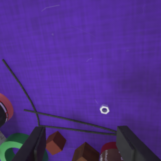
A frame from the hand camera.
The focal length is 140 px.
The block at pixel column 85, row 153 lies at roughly 9.3 in from the camera.
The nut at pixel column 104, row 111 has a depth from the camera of 8.6 in.
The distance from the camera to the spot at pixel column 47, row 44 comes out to 8.0 in.
